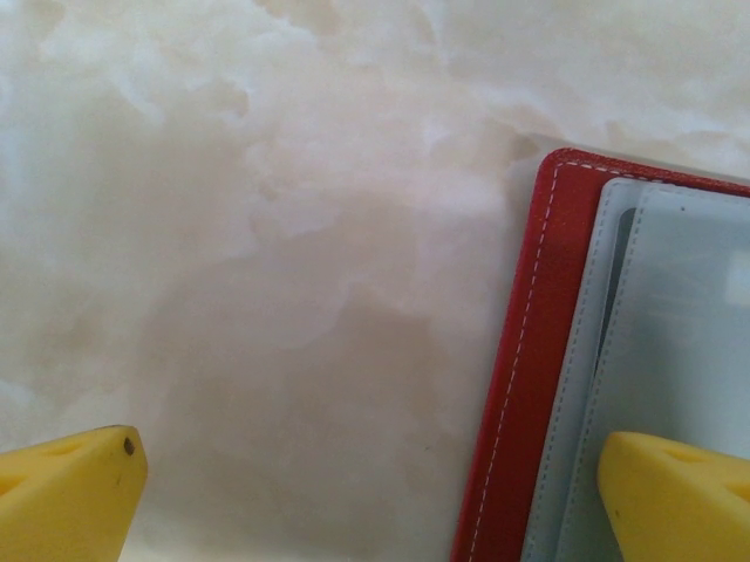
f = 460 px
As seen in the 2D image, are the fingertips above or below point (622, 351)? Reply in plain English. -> In the 2D image, the fingertips are below point (622, 351).
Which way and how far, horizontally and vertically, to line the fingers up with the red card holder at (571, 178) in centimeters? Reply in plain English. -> About 4.1 cm right and 5.0 cm up.
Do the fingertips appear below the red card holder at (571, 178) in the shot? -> Yes.
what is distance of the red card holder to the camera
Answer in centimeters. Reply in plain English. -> Around 9.5 cm.
